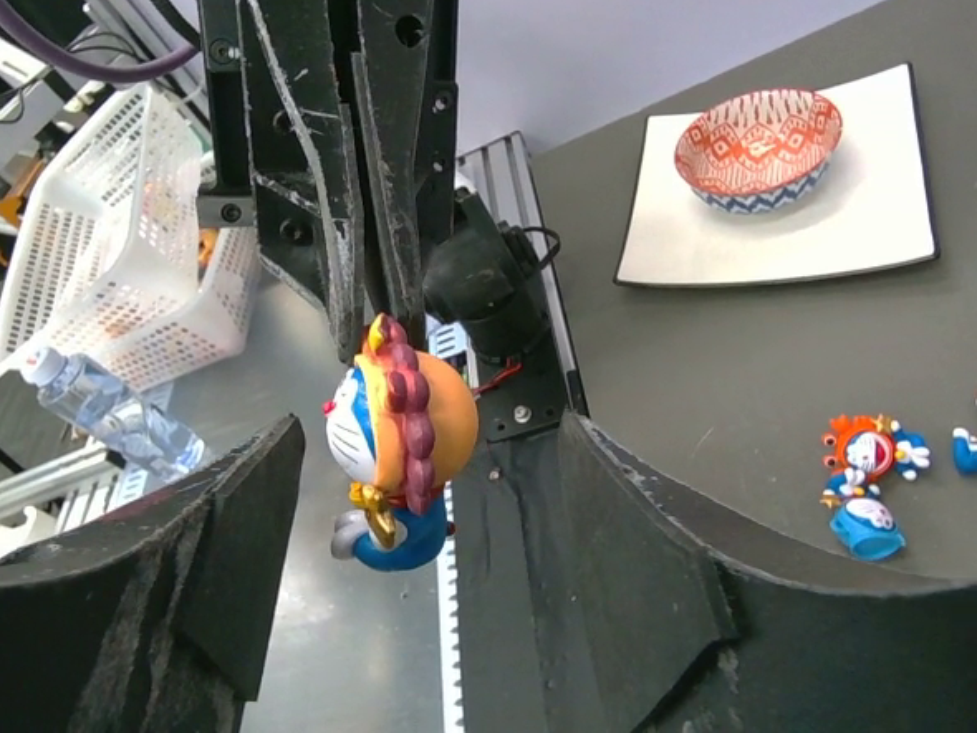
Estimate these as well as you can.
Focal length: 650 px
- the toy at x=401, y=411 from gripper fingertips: 0.04 m
